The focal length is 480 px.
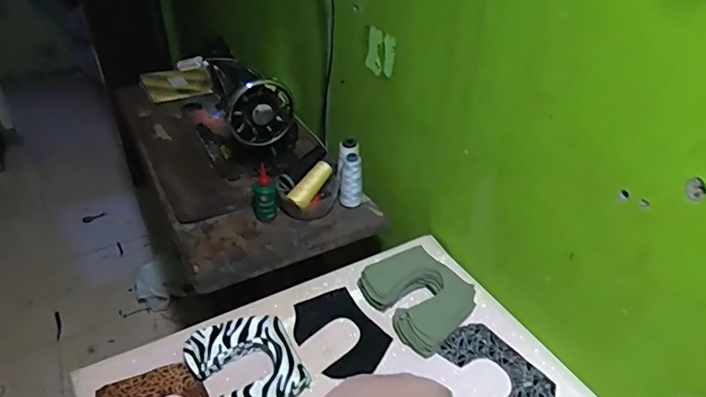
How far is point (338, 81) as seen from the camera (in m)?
1.049

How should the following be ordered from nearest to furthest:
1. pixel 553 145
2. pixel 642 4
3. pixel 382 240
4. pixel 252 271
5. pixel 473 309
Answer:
pixel 642 4, pixel 553 145, pixel 473 309, pixel 252 271, pixel 382 240

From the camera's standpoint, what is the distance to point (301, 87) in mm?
1263

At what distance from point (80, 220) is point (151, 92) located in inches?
36.68

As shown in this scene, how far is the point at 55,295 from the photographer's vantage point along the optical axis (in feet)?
5.314

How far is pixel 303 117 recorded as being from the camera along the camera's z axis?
1.315 m

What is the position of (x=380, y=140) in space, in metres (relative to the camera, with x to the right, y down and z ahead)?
(0.057, -0.120, 0.988)

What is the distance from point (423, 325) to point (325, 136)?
57.5 cm

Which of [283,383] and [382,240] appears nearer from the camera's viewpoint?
[283,383]

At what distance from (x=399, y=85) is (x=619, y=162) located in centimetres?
43.7

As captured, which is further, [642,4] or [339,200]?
[339,200]

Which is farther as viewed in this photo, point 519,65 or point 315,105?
point 315,105

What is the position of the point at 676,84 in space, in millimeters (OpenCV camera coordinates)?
(315, -110, 468)

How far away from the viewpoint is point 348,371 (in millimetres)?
680

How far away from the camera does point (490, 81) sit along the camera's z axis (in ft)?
2.229

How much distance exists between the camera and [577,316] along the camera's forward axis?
0.645m

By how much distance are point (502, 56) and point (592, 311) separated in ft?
1.159

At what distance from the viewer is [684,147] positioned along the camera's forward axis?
477 mm

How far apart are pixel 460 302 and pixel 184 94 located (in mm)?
957

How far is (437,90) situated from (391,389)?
469mm

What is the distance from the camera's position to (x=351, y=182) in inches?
37.36

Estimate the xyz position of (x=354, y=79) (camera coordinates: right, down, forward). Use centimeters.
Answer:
(0.2, -25.4, 102.8)

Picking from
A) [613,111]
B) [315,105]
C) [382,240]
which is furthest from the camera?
[315,105]
